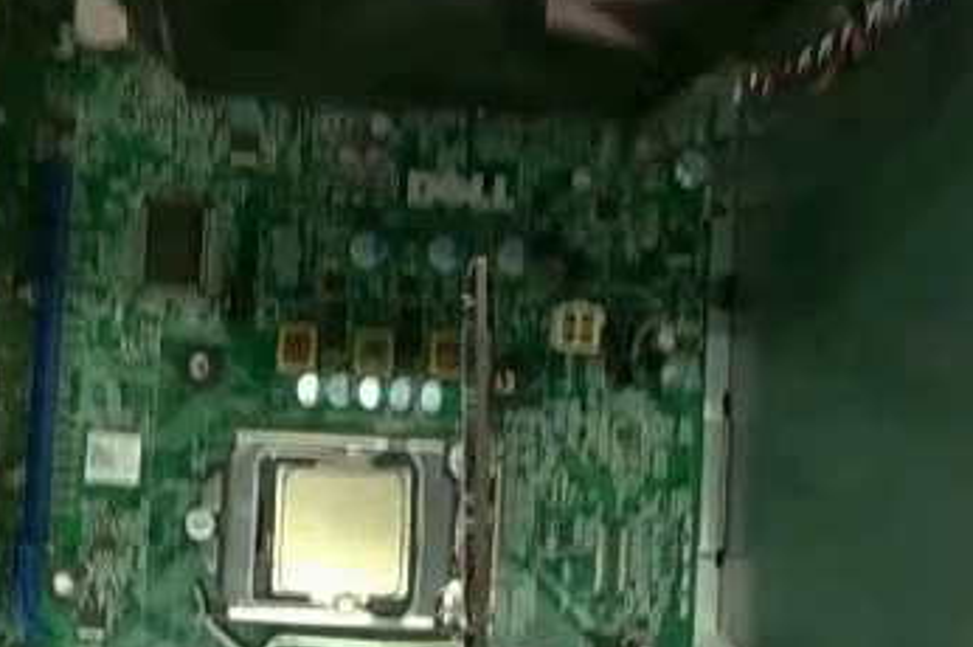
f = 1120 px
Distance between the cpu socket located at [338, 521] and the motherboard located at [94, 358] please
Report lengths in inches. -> About 2.8 in
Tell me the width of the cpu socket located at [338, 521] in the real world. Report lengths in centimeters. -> About 5.6 cm
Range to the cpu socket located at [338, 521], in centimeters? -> About 26.9 cm
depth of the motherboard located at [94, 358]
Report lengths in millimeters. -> About 275 mm
